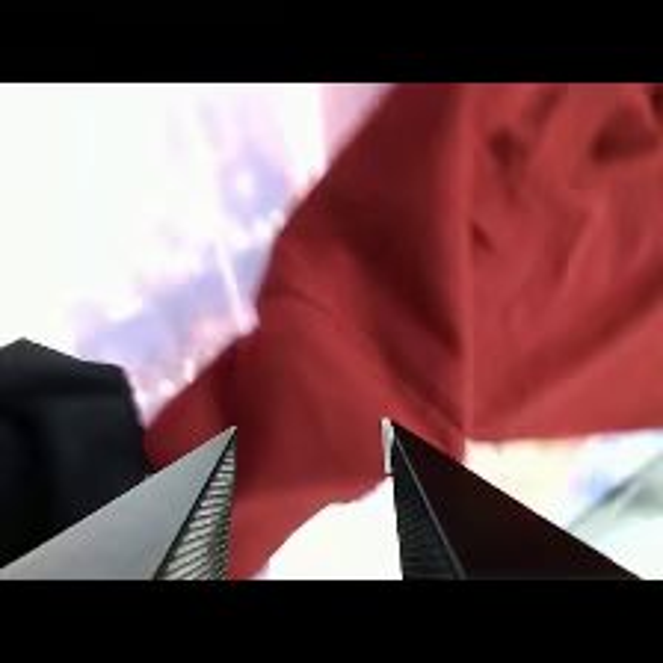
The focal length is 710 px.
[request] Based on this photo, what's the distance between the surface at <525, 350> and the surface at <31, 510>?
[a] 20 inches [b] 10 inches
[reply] [b]
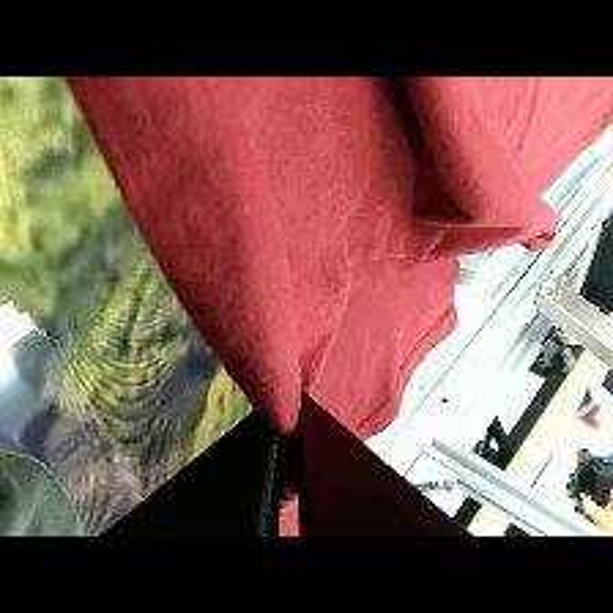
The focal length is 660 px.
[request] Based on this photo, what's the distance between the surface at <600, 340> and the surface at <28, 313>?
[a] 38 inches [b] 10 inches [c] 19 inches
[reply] [c]
